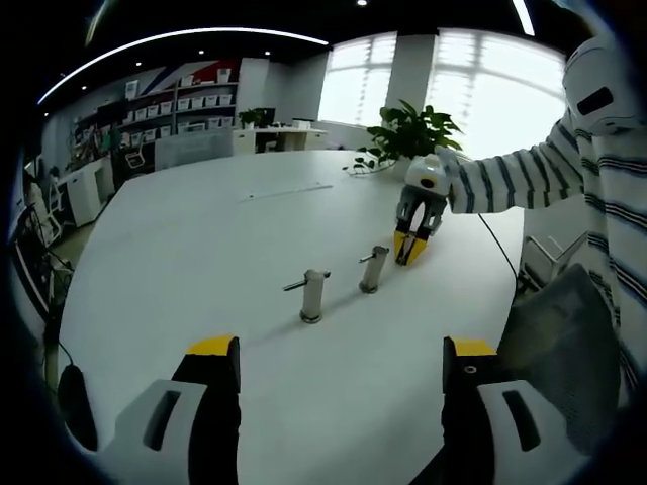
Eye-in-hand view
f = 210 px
Point x=356, y=209 lies at roughly 51.5 centimetres from the camera.
Point x=521, y=209 lies at roughly 111.7 centimetres from the camera.
Point x=260, y=359 lies at roughly 18.3 centimetres from the camera.
Point x=423, y=332 lies at roughly 23.8 centimetres from the camera.
Point x=431, y=79 lies at roughly 184.6 centimetres from the camera.
Point x=256, y=119 lies at roughly 258.8 centimetres from the camera.
